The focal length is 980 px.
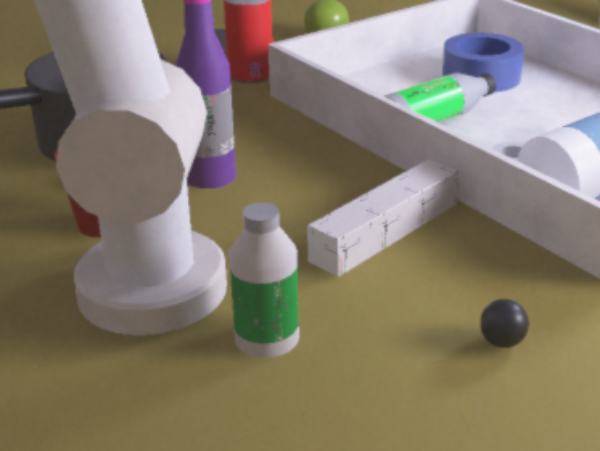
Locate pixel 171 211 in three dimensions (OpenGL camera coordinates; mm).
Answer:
(-114, 12, -876)

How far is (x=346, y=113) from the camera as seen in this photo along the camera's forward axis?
1.222m

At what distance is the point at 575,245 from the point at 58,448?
0.519 metres

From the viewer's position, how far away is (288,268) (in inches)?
32.66

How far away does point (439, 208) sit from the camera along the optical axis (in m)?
1.063

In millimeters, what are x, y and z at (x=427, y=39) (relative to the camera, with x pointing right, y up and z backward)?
(194, 284, -1483)

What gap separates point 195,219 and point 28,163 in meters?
0.257

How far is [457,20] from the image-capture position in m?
1.505

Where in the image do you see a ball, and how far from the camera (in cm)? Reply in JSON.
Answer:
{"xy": [504, 322], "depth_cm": 84.0}

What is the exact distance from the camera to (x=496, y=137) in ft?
4.014

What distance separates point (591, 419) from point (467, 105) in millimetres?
564

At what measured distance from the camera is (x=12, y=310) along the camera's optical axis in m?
0.937

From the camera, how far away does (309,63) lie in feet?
4.130

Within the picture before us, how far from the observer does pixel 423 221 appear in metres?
1.048

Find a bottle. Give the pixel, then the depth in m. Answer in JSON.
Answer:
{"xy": [214, 87], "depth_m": 1.072}
